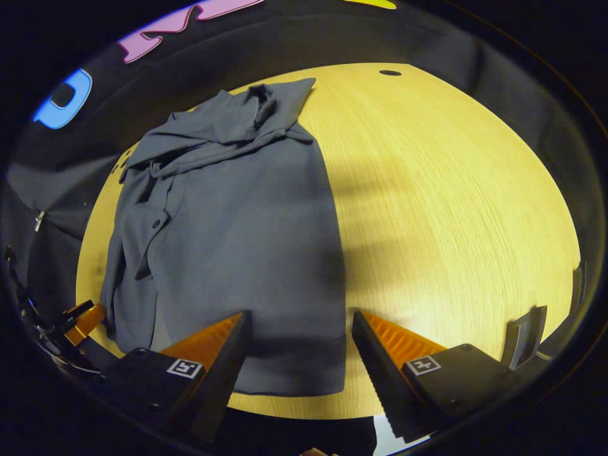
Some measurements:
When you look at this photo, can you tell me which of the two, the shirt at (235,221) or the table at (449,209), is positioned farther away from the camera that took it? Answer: shirt
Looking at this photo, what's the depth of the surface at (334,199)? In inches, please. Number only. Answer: 7.6
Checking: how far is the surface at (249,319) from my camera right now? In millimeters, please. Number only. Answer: 144
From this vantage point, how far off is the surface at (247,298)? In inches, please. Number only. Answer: 6.3
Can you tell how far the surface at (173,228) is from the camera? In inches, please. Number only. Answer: 8.4
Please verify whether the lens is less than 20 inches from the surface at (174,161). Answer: Yes.
